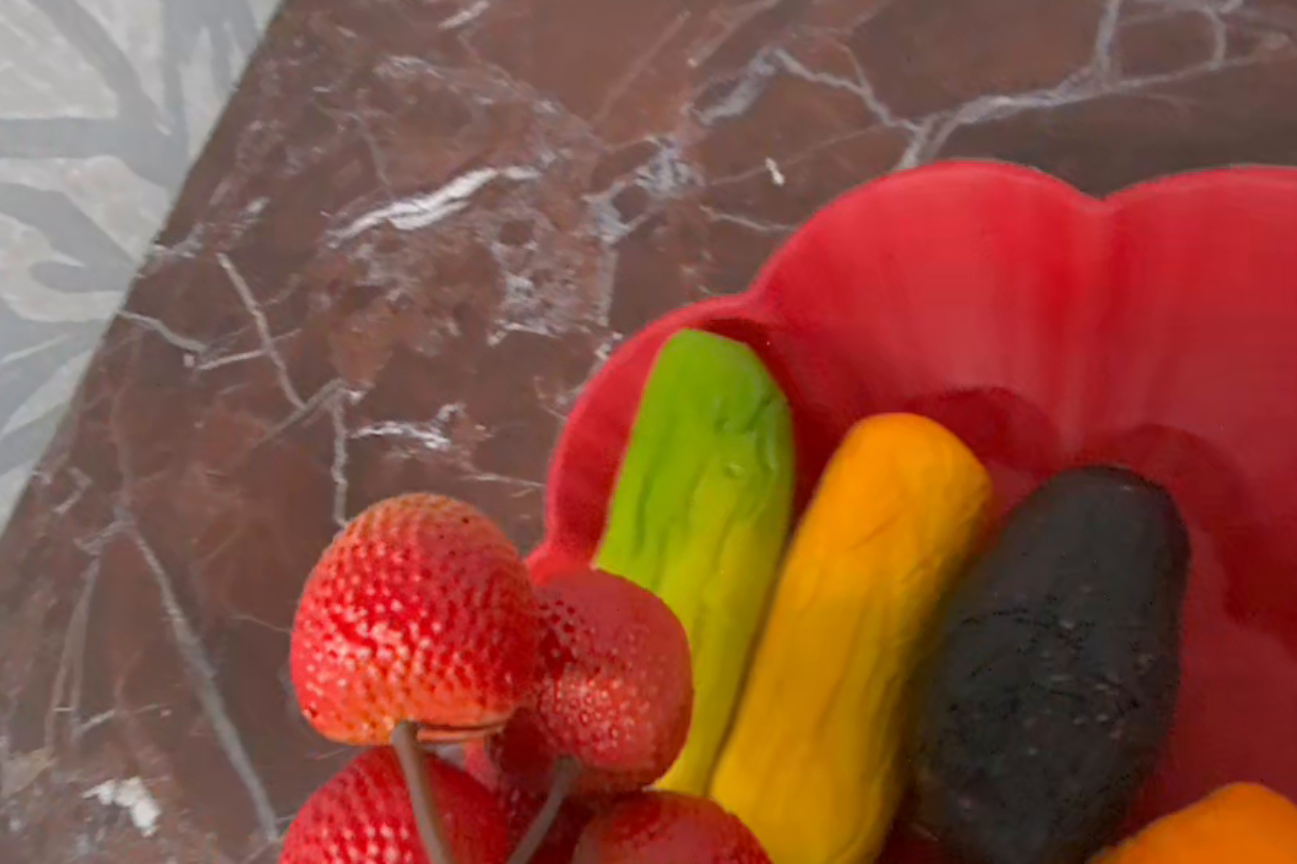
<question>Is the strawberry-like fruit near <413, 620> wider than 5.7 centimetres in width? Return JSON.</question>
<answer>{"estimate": false}</answer>
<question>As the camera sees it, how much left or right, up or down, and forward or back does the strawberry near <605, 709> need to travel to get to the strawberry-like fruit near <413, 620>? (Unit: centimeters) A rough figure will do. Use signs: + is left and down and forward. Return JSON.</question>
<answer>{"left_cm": 3, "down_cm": -1, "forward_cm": -1}</answer>
